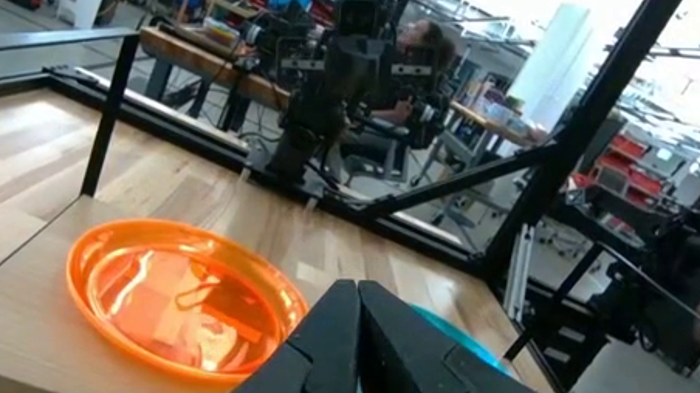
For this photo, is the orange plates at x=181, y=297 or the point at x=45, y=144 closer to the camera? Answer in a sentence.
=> The orange plates at x=181, y=297 sit closer.
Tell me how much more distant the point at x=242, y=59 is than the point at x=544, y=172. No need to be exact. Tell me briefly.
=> Estimated 111 cm.
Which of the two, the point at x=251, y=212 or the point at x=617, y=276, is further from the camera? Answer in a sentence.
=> The point at x=617, y=276 is farther.
